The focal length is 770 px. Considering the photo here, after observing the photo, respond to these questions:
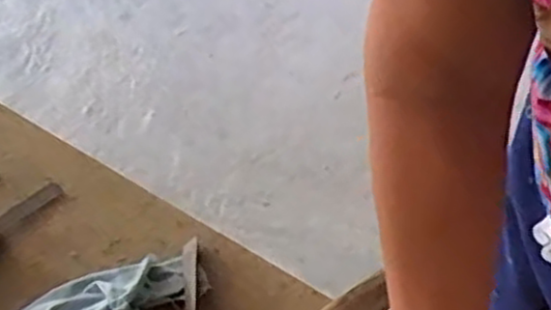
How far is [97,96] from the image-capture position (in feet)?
5.484

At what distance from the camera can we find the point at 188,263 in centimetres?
70.5

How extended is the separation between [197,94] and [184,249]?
985 mm

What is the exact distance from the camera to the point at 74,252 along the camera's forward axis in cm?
73.5

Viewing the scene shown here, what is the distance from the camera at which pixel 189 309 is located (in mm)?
668

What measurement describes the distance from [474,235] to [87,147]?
50.32 inches

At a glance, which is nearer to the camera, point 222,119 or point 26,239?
point 26,239

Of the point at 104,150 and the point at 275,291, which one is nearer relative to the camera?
the point at 275,291

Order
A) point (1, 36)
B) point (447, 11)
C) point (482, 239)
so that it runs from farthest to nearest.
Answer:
1. point (1, 36)
2. point (482, 239)
3. point (447, 11)

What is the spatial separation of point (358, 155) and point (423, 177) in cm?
116.4

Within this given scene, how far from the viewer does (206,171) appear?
153.2 centimetres

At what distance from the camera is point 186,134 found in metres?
1.595

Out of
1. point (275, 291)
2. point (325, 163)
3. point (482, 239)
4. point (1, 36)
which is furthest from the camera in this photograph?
point (1, 36)

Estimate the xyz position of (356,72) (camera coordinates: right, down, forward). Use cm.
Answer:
(17.1, -17.4, 165.1)

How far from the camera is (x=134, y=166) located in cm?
152.9

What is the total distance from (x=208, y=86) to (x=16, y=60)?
1.498 feet

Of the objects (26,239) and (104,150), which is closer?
(26,239)

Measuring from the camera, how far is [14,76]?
1.727 metres

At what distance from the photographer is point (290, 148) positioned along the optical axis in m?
1.570

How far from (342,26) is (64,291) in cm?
121.3

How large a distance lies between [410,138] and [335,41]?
1399 millimetres

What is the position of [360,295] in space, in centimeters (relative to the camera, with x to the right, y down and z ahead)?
(7.1, 11.8, 64.5)

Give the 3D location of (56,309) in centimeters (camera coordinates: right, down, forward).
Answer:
(-19.0, 13.4, 66.0)
